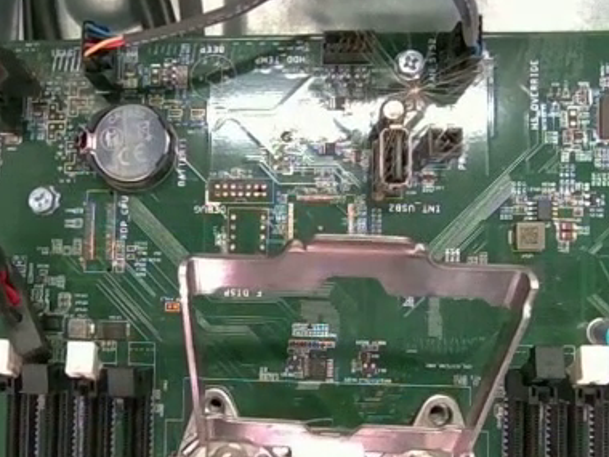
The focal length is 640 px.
How far does the camera sit from the spot at pixel [262, 449] in centimeters? Just the number.
15.0

What's the as-the-crow-flies distance from the spot at pixel [234, 28] to the spot at pixel [103, 432] in centimeters? Just the number.
11.5

From where this photo was taken, how far away is the spot at pixel [548, 339] in centimeters? Just the number.
16.1

distance the spot at pixel [262, 449] and the spot at pixel [462, 124]
In centimeters, please. Just the number.
9.5

